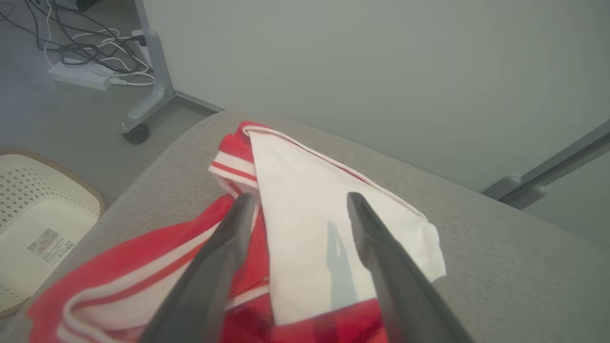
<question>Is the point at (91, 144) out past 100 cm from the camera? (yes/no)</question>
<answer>No</answer>
